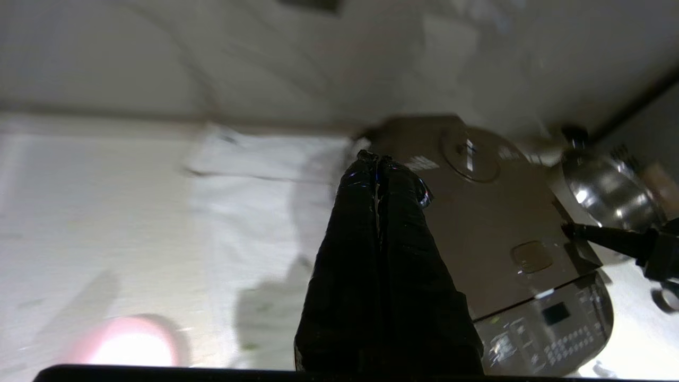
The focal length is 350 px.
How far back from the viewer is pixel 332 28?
489 millimetres

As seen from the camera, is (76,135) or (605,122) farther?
(605,122)

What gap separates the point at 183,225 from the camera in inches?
19.88

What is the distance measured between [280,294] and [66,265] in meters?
0.27

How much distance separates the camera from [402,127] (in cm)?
47.3

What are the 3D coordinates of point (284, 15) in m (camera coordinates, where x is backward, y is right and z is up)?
(-0.453, -0.070, 0.238)

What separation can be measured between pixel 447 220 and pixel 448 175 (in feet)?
0.22

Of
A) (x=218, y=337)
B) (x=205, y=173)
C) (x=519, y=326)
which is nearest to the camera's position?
(x=519, y=326)

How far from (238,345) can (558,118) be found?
2.667ft

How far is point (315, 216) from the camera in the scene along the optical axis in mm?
575

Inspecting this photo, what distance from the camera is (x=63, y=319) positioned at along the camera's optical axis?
40.3cm

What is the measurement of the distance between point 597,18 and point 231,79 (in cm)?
61.3

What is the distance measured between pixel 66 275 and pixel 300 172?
1.147 ft

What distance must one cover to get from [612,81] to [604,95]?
0.121ft

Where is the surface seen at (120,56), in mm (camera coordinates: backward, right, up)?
(-447, -279, 183)

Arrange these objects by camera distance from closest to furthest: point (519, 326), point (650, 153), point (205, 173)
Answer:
point (519, 326) → point (205, 173) → point (650, 153)

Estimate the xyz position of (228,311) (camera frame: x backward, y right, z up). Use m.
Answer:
(-0.460, -0.144, -0.148)

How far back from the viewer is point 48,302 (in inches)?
16.06

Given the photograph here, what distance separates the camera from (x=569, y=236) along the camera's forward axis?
1.484 ft

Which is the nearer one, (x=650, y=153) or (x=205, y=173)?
(x=205, y=173)

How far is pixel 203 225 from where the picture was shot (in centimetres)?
51.2

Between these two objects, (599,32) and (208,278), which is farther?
(599,32)

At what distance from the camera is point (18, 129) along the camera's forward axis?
0.49 m
